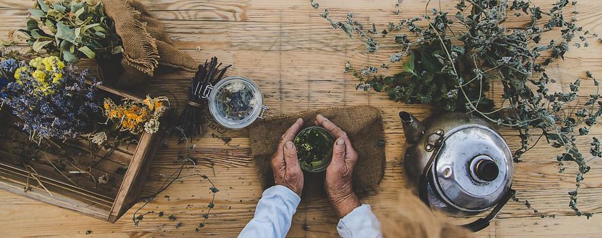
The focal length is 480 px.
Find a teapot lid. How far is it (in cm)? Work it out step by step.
Location: (473, 168)
Endpoints: (465, 210), (481, 125)
Apparent size = √((481 - 465)² + (210 - 125)²) = 86 px
Real size ≈ 13.6 cm
Depth = focal length · real size / apparent size = 480 · 13.6 / 86 = 75.9 cm
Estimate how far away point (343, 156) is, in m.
0.862
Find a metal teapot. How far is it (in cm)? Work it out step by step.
Location: (458, 164)
Endpoints: (399, 113), (503, 205)
Apparent size = √((503 - 399)² + (205 - 113)²) = 139 px
Real size ≈ 22.0 cm
Depth = focal length · real size / apparent size = 480 · 22.0 / 139 = 76.0 cm
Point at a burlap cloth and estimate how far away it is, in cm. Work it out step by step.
Location: (348, 122)
Endpoints: (252, 147), (383, 147)
Apparent size = 383 - 252 = 131 px
Real size ≈ 24.3 cm
Depth = focal length · real size / apparent size = 480 · 24.3 / 131 = 89.0 cm
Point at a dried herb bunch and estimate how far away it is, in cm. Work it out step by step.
Location: (196, 96)
Endpoints: (185, 134), (215, 57)
Apparent size = √((215 - 185)² + (134 - 57)²) = 83 px
Real size ≈ 14.4 cm
Depth = focal length · real size / apparent size = 480 · 14.4 / 83 = 83.3 cm
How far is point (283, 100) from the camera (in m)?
0.874
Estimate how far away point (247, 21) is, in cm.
86.6
